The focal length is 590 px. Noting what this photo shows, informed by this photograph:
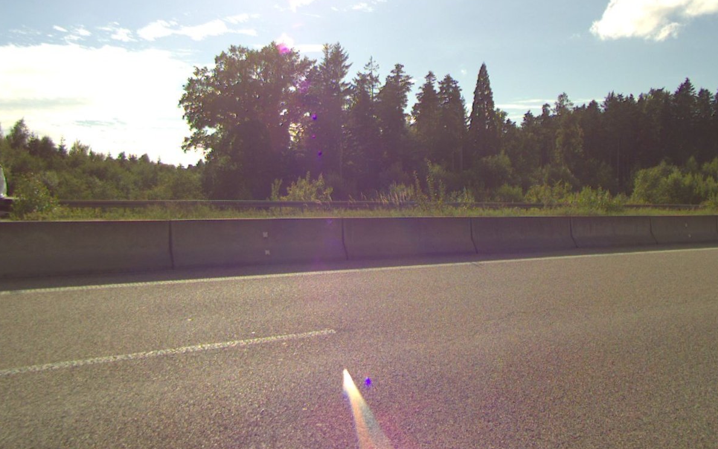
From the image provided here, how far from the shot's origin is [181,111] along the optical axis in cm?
7147

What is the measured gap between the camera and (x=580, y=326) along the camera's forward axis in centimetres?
655

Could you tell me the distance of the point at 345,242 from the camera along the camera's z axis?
1205 centimetres

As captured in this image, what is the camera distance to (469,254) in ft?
42.3

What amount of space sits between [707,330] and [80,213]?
8.90 metres

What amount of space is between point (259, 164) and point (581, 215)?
59.9m

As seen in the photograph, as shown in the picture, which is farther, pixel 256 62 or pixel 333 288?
pixel 256 62

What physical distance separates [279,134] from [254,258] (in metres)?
66.4

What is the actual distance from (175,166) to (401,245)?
2449 inches

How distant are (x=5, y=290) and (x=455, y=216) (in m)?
9.39

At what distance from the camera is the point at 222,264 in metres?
10.3

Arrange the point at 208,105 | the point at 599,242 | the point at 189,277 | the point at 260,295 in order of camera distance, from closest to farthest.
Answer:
1. the point at 260,295
2. the point at 189,277
3. the point at 599,242
4. the point at 208,105

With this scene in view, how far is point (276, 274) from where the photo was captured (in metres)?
9.37

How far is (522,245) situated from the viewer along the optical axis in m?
14.7

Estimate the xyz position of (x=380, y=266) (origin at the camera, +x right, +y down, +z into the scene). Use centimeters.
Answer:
(37, 70, 1072)

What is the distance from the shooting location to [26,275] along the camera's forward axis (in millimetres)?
8603

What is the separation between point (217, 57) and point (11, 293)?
72.2 metres

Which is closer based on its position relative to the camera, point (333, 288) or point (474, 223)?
point (333, 288)

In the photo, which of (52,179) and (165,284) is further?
(52,179)

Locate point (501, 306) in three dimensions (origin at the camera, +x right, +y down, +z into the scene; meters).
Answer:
(1.72, 0.95, 7.43)

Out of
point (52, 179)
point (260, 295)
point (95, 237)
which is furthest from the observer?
point (52, 179)

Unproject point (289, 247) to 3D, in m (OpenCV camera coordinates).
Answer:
(-1.34, 0.41, 11.31)

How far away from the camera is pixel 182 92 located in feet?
245
